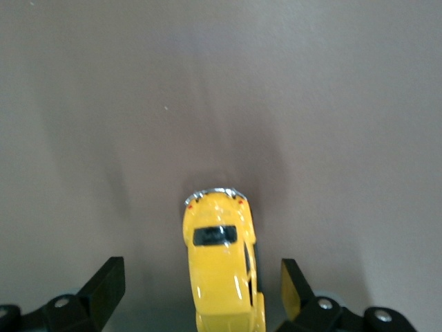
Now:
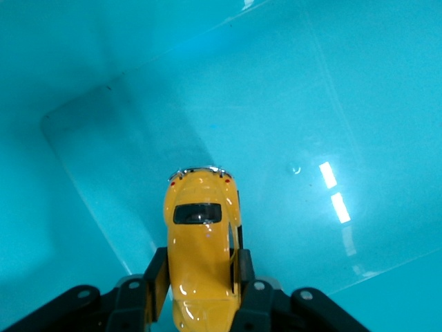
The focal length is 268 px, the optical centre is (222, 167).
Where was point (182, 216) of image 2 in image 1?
moved
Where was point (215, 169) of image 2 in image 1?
moved
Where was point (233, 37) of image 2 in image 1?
out of view
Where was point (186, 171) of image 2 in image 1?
moved
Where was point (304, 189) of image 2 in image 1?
out of view
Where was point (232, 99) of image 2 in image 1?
out of view
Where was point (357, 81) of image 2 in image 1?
out of view
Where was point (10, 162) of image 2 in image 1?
out of view
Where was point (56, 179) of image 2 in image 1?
out of view
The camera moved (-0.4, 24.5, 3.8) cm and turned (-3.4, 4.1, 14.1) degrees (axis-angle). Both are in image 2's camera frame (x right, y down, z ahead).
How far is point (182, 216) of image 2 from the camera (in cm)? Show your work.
Same point in image 1: it moved, so can't triangulate
Estimated depth ≈ 14.7 cm
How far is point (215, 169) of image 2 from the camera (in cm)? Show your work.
Same point in image 1: it moved, so can't triangulate
Estimated depth ≈ 16.7 cm
